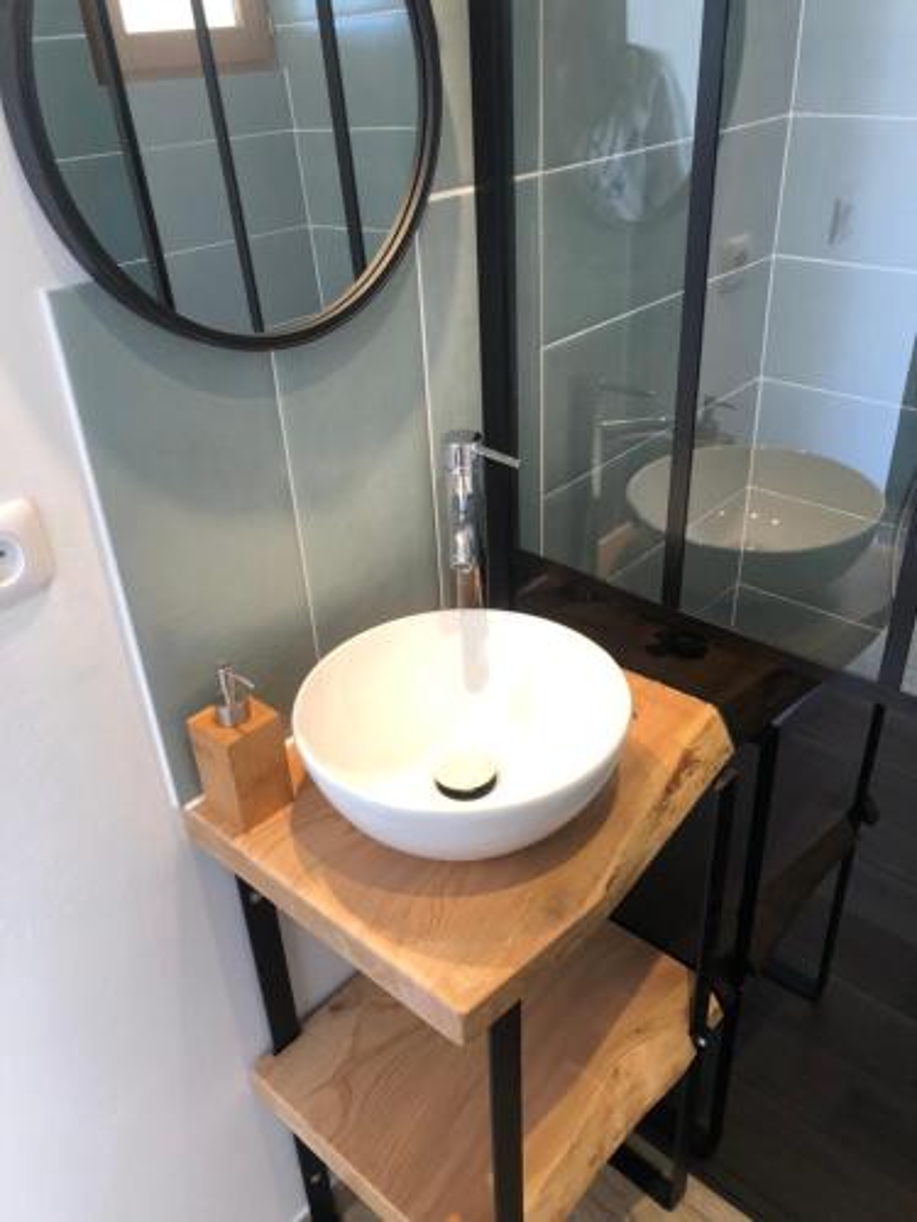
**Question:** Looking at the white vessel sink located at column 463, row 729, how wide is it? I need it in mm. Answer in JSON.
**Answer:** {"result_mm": 335}

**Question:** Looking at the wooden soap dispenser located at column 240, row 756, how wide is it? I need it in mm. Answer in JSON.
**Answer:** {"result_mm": 81}

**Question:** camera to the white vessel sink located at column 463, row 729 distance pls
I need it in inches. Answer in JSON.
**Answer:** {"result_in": 54.6}

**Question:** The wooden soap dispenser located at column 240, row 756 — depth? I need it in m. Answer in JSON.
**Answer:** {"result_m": 1.239}

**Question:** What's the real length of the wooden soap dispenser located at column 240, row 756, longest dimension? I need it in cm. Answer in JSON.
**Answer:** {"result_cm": 15.3}

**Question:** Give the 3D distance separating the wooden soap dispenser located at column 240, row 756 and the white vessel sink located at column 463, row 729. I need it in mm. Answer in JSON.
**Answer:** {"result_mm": 254}

